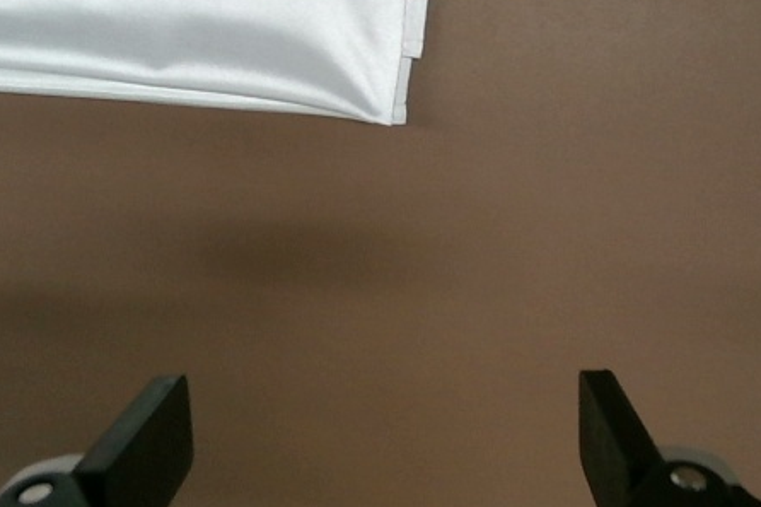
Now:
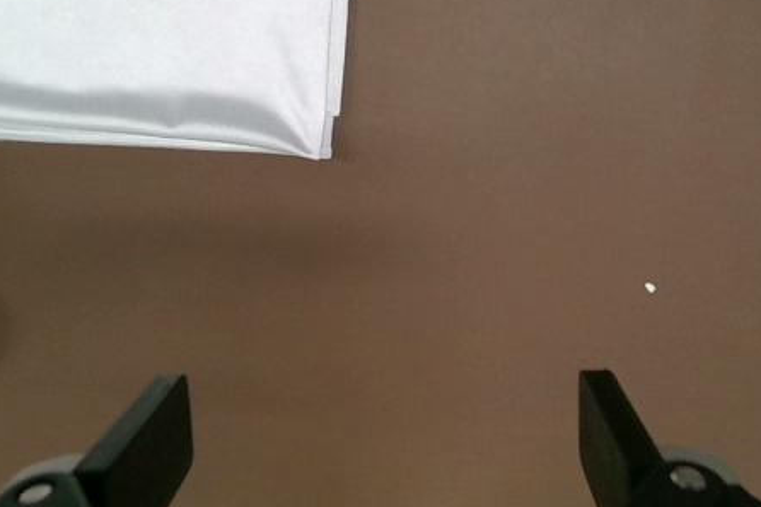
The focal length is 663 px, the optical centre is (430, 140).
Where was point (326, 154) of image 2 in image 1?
[400, 117]
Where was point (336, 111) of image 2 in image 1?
[417, 51]
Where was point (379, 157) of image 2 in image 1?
[479, 124]
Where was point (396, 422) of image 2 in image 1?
out of view
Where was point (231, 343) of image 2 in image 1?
[246, 400]
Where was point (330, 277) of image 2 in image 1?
[398, 304]
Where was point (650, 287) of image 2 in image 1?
out of view
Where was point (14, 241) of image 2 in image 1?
out of view
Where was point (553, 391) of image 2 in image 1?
hidden
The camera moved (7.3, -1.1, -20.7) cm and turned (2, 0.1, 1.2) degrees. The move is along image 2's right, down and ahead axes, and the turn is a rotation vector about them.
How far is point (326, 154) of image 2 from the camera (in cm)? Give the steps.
Match in image 1: (400, 117)
Lens distortion: small
With the camera's turn undone = (400, 117) rotated by (-2, -0.1, -1.2) degrees = (399, 141)
Shift in x = 399 − 326 = 73 px
Pixels from centre = 399 − 430 = -31 px
Depth = (focal length × move right − pixels from centre × move ahead) / shift = (663 × 7.3 − (-31) × (-20.7)) / 73 = (4839.9 − 641.7) / 73 = 4198.2 / 73 = 57.5 cm
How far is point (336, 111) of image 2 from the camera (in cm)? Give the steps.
Match in image 1: (417, 51)
Lens distortion: small
With the camera's turn undone = (417, 51) rotated by (-2, -0.1, -1.2) degrees = (414, 75)
Shift in x = 414 − 336 = 78 px
Pixels from centre = 414 − 430 = -16 px
Depth = (focal length × move right − pixels from centre × move ahead) / shift = (663 × 7.3 − (-16) × (-20.7)) / 78 = (4839.9 − 331.2) / 78 = 4508.7 / 78 = 57.8 cm
